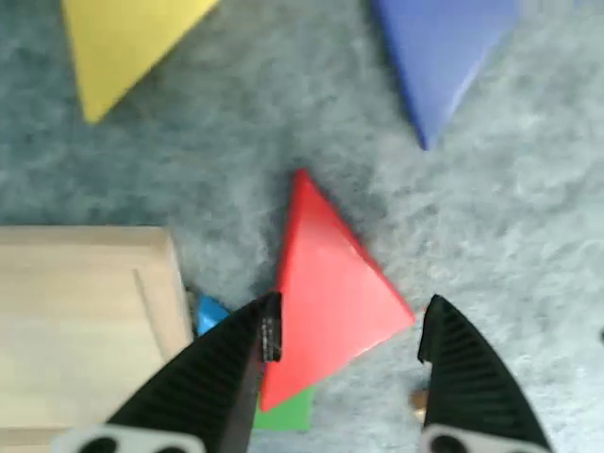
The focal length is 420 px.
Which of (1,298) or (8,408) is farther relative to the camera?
(8,408)

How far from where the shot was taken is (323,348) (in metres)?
0.150

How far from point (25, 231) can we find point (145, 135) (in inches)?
1.92

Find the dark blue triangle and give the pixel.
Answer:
[444,48]

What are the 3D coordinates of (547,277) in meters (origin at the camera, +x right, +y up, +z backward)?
(0.080, -0.017, -0.145)

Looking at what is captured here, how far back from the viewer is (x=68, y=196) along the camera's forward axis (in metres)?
0.123

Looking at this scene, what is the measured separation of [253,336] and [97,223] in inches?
2.53

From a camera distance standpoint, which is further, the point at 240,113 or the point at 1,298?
the point at 1,298

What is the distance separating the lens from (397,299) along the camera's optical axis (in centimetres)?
14.0

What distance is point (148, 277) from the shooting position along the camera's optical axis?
131 millimetres

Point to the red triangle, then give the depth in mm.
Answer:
(331, 282), 133 mm

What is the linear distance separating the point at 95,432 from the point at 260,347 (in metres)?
0.042

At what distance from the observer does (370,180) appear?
4.81 inches

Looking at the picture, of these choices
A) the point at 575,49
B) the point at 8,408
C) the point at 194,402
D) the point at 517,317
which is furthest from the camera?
the point at 8,408

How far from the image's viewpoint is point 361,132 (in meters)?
0.114

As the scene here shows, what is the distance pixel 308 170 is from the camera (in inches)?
4.71

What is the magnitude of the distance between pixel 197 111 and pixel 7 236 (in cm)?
6.9

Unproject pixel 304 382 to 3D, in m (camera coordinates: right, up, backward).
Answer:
(-0.003, -0.058, -0.160)

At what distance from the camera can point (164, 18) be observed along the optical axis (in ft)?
0.293
